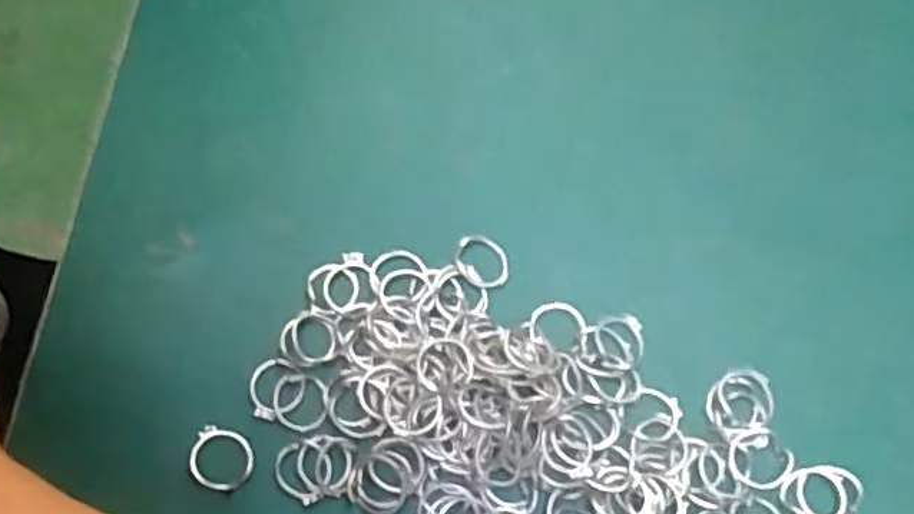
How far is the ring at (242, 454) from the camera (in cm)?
30.1
